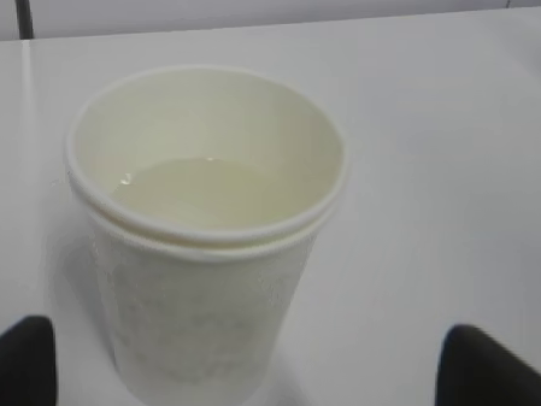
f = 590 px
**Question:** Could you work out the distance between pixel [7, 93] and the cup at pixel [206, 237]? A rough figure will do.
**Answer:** About 235 mm

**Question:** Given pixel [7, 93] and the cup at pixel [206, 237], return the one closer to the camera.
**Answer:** The cup at pixel [206, 237]

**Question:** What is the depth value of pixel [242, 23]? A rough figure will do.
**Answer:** About 420 mm

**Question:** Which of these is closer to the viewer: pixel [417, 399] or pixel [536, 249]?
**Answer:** Pixel [417, 399]

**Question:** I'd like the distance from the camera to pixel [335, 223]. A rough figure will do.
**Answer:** About 254 mm

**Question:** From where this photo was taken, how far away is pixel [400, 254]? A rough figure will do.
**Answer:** About 244 mm

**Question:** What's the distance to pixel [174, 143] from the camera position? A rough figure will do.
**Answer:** About 180 mm

